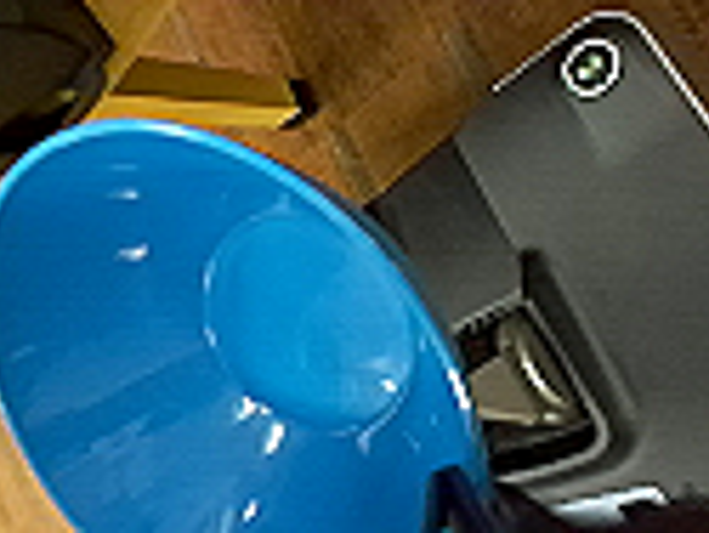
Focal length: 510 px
Where along the depth axis is the surface at <388, 484>, counting from the camera (millimetres)? Around 168 mm
Give the depth of the surface at <314, 189> relative to the camera. Measure in millimetres. Around 124 mm
What's the z-distance of the blue bowl at <212, 343> from the camera (millimetres)? Around 209 mm
Find which of the surface at <36, 53> and the surface at <473, 235> lies farther from the camera. The surface at <473, 235>
ok so the surface at <133, 240> and the surface at <643, 263>, which one is further away from the camera in this shot The surface at <643, 263>
